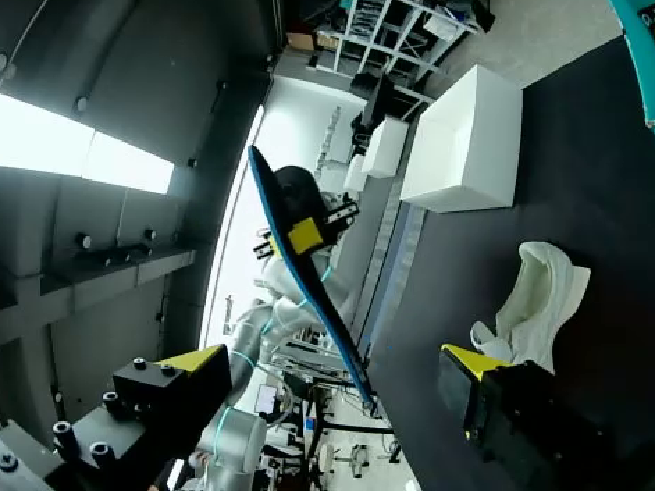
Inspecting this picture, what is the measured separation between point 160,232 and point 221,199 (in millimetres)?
1236

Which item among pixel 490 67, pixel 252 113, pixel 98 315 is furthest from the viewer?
pixel 252 113

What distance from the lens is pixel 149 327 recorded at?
4208 millimetres

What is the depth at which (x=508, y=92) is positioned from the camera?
0.511 m

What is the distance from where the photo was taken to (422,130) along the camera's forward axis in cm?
83.0

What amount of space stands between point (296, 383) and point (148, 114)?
3.331 m

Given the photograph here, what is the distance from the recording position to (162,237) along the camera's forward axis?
4130 millimetres

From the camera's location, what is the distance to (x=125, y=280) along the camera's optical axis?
2666mm

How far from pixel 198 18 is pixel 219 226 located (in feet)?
11.110

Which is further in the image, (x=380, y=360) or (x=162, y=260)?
(x=162, y=260)

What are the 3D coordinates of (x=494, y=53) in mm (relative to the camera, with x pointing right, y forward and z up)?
(1542, 1958, 1793)

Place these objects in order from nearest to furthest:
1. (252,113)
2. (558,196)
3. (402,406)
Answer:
(558,196) < (402,406) < (252,113)

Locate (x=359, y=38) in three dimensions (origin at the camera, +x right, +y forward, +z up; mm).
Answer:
(417, 3250, 2830)

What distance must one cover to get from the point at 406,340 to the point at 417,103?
3.758 m

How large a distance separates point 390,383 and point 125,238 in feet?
11.777

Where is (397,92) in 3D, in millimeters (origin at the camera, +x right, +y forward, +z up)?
(1001, 3762, 2230)

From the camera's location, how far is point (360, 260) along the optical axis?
185.5cm

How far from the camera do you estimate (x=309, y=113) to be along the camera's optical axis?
15.492ft

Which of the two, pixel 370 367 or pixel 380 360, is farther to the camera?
pixel 370 367

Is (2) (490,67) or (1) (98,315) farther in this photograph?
(1) (98,315)

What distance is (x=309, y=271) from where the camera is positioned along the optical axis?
0.265 m

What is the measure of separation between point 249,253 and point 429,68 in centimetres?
412.6

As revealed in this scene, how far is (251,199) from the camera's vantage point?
4.845 meters
